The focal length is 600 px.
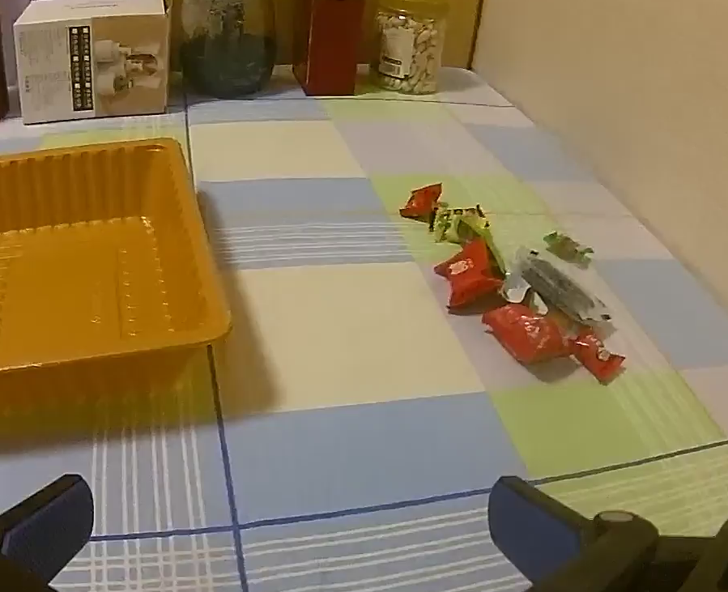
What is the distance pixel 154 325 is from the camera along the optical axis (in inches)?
16.08

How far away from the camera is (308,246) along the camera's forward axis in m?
0.506

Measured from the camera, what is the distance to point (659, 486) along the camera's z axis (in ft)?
1.150

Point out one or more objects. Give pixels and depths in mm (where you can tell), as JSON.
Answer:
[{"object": "glass jar", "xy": [226, 32]}, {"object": "empty orange plastic tray", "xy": [48, 372], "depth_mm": 297}, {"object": "white box", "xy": [92, 57], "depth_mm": 624}, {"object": "red carton", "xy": [327, 32], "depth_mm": 722}]

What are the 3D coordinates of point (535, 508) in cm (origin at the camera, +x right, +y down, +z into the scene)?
(3.6, 4.2, 11.4)

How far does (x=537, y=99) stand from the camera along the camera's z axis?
2.644 ft

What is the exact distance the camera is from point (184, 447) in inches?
13.13

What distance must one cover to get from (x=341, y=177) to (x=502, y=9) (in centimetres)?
46.8

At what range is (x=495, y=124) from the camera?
2.576 feet

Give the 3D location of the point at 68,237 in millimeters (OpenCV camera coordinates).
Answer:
(-254, -54, 478)

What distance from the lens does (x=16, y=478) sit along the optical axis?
11.54 inches

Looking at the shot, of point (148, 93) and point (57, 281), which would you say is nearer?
point (57, 281)

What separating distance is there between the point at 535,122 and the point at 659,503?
610mm

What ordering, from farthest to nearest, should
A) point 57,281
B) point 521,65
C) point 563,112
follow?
point 521,65 > point 563,112 > point 57,281

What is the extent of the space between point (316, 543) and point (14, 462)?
18.2 cm

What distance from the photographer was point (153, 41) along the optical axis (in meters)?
0.641

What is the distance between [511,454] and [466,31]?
0.777m

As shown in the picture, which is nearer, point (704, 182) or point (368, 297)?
point (368, 297)
